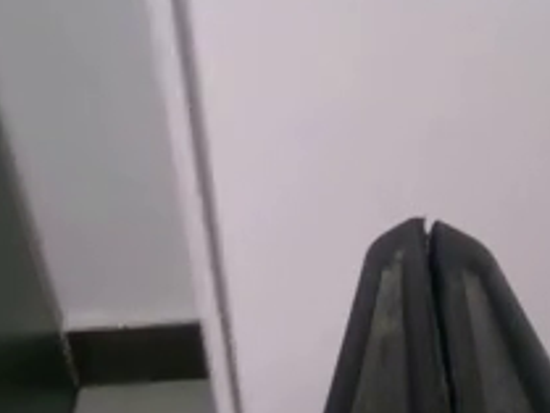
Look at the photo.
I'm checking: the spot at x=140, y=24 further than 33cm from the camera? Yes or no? yes
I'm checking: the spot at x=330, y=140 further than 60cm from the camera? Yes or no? no
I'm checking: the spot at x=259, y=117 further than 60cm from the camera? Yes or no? no
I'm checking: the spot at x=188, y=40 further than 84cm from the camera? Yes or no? no
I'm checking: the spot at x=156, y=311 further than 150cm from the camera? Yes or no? no
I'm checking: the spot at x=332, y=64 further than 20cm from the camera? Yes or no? yes
